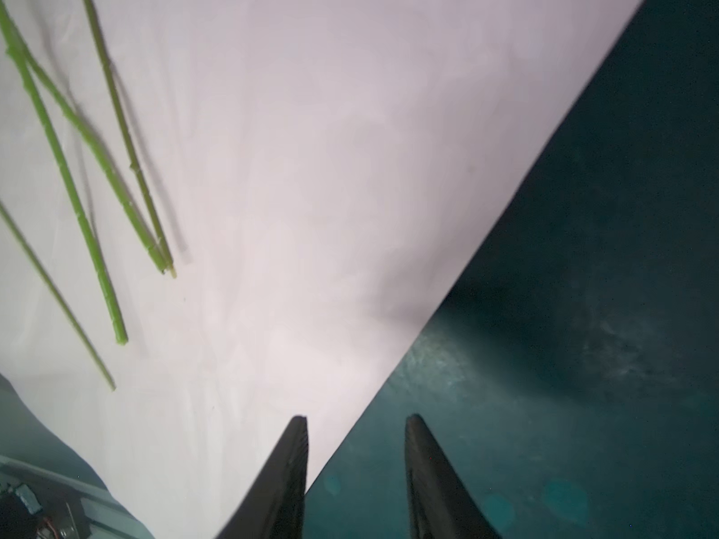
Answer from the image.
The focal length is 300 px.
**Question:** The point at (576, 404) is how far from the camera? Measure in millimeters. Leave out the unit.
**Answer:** 116

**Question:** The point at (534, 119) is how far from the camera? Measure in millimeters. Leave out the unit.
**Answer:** 102

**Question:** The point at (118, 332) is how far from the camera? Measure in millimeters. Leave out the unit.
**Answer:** 222

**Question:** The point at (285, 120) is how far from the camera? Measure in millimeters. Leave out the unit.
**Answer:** 135

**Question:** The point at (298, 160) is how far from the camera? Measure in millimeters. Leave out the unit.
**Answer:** 137

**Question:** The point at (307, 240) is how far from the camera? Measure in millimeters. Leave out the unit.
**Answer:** 145

